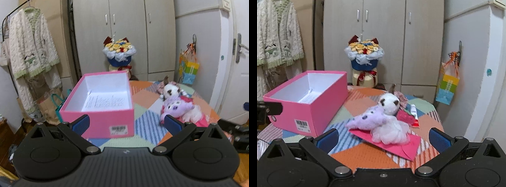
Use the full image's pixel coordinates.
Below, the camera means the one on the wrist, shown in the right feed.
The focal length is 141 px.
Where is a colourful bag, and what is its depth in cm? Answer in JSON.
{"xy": [447, 87], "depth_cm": 82.0}
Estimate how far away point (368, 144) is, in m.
0.359
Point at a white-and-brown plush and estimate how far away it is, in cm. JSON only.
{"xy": [389, 102], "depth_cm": 45.2}
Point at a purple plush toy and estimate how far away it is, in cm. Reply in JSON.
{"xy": [368, 117], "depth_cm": 33.7}
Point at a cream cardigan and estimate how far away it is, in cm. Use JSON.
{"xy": [276, 32], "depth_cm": 81.8}
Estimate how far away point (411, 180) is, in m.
0.052
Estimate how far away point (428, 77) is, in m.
1.247
